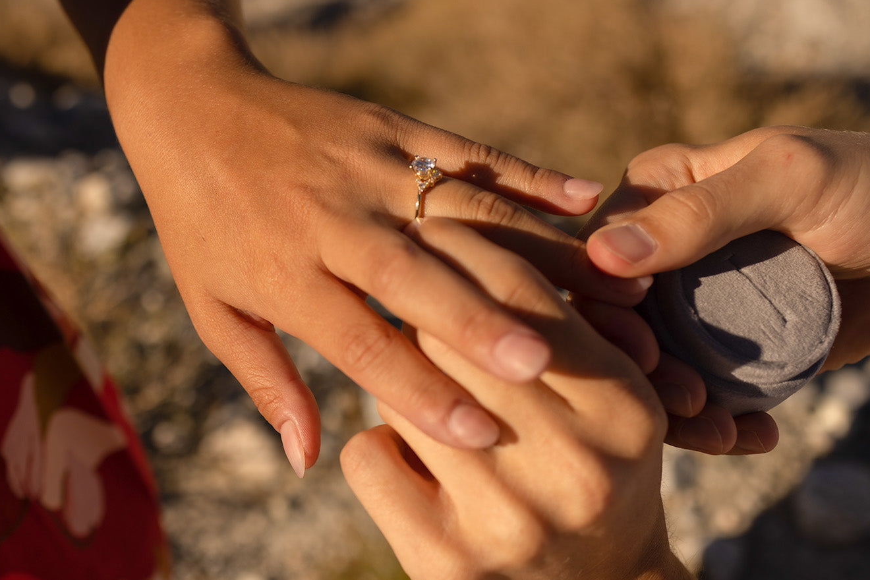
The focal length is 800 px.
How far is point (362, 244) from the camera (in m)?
0.202
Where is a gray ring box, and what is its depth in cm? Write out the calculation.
Position in the image: (747, 319)
Edge pixels: (648, 322), (840, 316)
Size in the image = sqrt((840 - 648)^2 + (322 - 316)^2) = 192 px
Real size ≈ 5.4 cm
Depth = focal length * real size / size in the image = 800 * 5.4 / 192 = 22.5 cm
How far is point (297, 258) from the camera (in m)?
0.216
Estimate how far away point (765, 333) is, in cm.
22.2
